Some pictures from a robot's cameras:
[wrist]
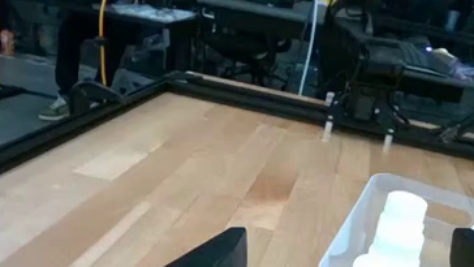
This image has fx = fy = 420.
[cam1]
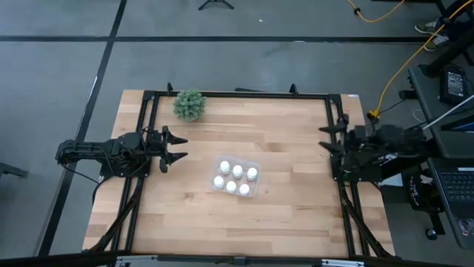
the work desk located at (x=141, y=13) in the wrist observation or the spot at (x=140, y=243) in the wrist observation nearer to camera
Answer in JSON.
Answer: {"value": "spot at (x=140, y=243) in the wrist observation"}
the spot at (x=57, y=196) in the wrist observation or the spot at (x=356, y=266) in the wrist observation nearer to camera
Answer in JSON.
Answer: {"value": "spot at (x=356, y=266) in the wrist observation"}
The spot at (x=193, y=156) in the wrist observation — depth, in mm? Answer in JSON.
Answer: {"value_mm": 570}
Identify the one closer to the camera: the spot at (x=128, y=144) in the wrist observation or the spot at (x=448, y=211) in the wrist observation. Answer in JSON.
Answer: {"value": "spot at (x=448, y=211) in the wrist observation"}
